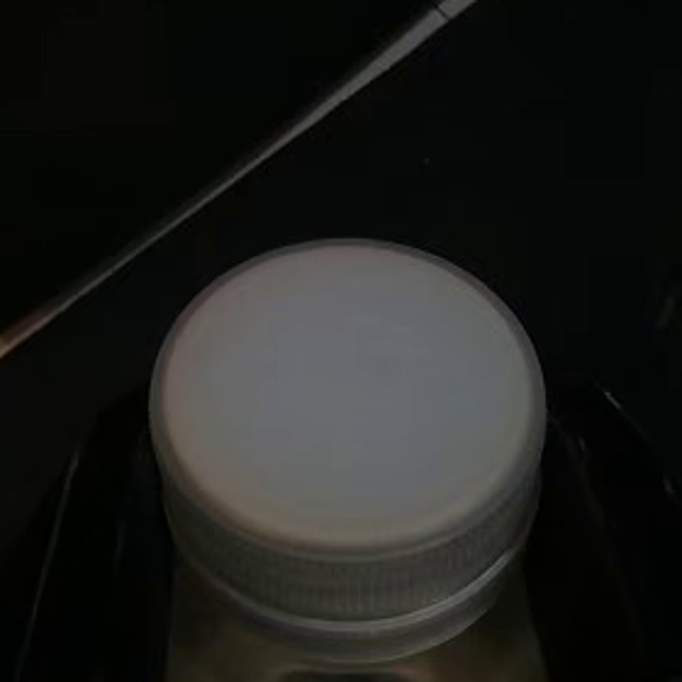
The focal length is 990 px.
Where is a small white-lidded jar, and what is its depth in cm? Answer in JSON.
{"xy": [347, 393], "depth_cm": 8.4}
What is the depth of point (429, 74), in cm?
67.6
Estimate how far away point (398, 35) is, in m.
0.670
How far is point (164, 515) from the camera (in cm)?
8.4
